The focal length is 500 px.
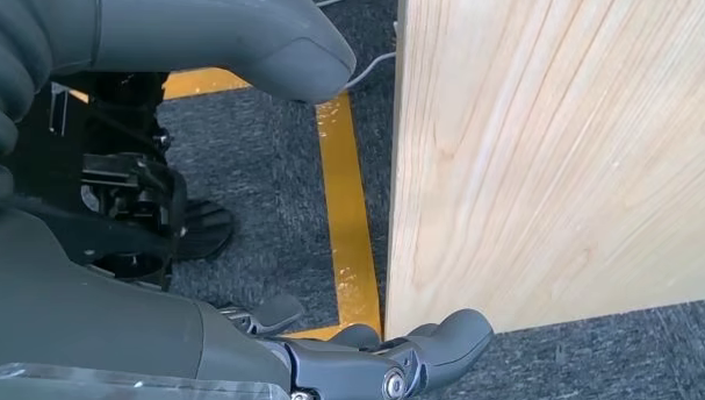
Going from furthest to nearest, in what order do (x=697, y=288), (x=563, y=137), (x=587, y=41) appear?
1. (x=697, y=288)
2. (x=563, y=137)
3. (x=587, y=41)

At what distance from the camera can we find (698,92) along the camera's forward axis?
262 millimetres

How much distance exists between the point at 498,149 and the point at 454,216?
3.17 inches

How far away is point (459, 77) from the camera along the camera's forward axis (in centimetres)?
22.2

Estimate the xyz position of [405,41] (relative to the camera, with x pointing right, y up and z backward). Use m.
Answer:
(0.021, 0.062, -0.196)

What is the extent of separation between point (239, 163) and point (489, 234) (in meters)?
0.54

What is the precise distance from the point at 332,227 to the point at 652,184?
491mm

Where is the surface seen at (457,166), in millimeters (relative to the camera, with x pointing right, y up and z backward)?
(61, 19, -291)

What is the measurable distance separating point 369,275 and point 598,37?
562 millimetres

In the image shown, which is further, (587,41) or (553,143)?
(553,143)

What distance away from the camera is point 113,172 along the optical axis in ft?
1.01

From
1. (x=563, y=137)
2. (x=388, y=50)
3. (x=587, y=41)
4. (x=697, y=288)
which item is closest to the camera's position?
(x=587, y=41)

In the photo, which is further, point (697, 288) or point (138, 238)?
point (697, 288)

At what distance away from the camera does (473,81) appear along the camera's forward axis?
0.742 feet

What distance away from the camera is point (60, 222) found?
0.900 feet

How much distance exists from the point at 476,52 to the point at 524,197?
0.16 metres

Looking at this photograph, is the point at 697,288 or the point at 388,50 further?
the point at 388,50

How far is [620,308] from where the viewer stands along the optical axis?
68.2cm

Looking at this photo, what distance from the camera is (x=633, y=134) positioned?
28.9cm

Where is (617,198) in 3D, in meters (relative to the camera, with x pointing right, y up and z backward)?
(0.196, 0.001, -0.367)

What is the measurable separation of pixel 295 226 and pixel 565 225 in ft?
1.52

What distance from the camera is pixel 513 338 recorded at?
2.267ft

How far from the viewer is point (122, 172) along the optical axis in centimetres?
31.3
